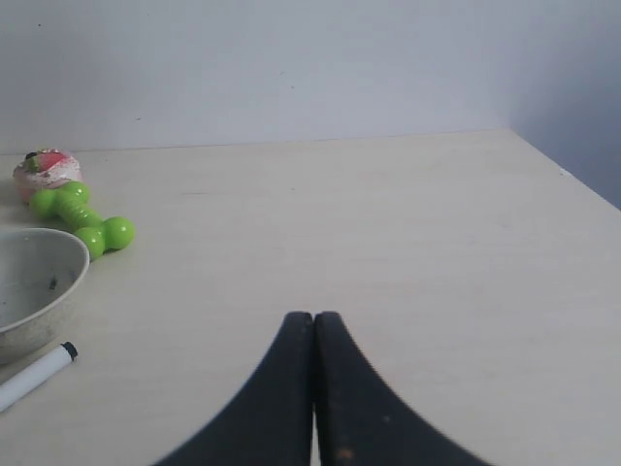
**Give me the range from the camera to the spot at (49,156). No need to be exact. Write numbers in words.**
Fifty-three centimetres

**camera to the spot at (111,82) distance pls
No need to be exact. Write numbers in words.**
Sixty-three centimetres

**Give me the depth of the spot at (440,100). No need to be exact. Write numbers in words.**
Sixty-nine centimetres

**Estimate depth: the spot at (119,79). No need to be exact. Write numbers in words.**
Sixty-three centimetres

**How long would a straight line from the spot at (397,325) to the spot at (93,17) be? No need to be exact. Write numbers in words.**
Fifty-two centimetres

**Estimate the real-world distance between the spot at (128,367) and the spot at (119,79). No need to be exact. Write numbers in words.**
Forty-three centimetres

